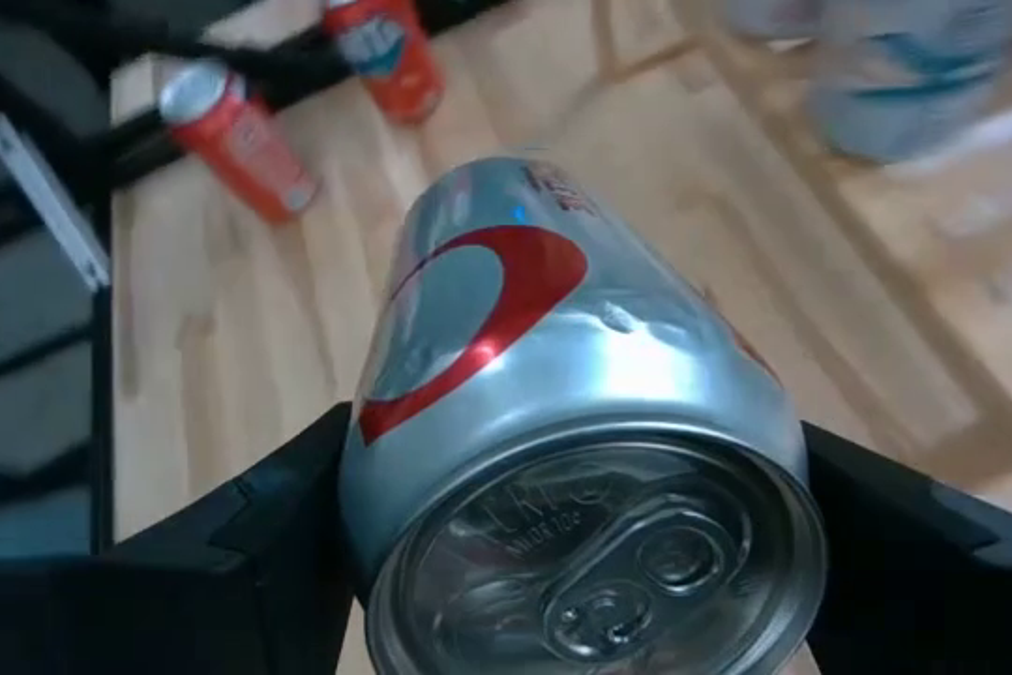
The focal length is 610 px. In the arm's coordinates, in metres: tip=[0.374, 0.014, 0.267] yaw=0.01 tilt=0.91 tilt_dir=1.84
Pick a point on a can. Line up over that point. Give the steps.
Can: pixel (570, 467)
Going straight down, the gripper lands at: (579, 435)
Error right in the image: about 0.008 m
Error up in the image: about -0.017 m
Image right, in the arm's axes = (cos(yaw), sin(yaw)) = (cos(0.01), sin(0.01)) = (1.000, 0.010)
Image up, in the arm's axes = (-sin(yaw), cos(yaw)) = (-0.010, 1.000)
Move = error right * image right + error up * image up = 0.008 * (1.000, 0.010) + (-0.017) * (-0.010, 1.000) = (0.008, -0.017) m
New position = tip + move = (0.374, 0.014) + (0.008, -0.017) = (0.382, -0.003) m
Distance to move = sqrt(0.008^2 + (-0.017)^2) = 0.019 m
Lined up before the move (within 0.02 m)? 0.019 < 0.02, so yes
